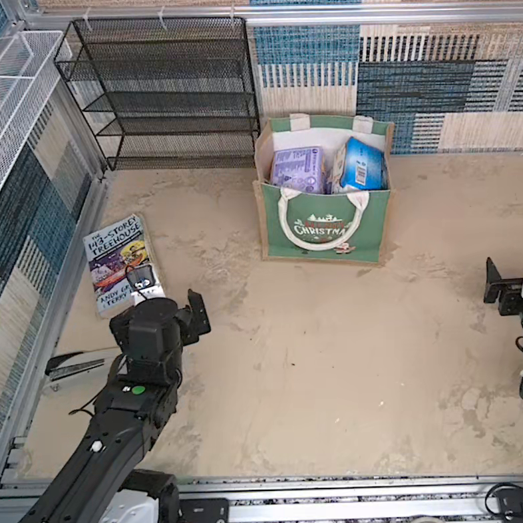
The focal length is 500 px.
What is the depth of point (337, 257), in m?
1.034
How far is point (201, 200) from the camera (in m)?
1.158
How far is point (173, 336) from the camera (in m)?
0.664
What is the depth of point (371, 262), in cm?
103.2
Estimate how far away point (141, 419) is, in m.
0.580
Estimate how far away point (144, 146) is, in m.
1.213
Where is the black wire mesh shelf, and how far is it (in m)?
(156, 91), 1.118 m
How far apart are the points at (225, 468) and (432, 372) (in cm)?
38.2
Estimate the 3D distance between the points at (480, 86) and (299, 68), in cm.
40.7
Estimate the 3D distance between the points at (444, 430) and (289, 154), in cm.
57.2
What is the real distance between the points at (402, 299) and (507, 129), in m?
0.525
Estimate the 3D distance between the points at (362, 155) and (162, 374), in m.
0.521
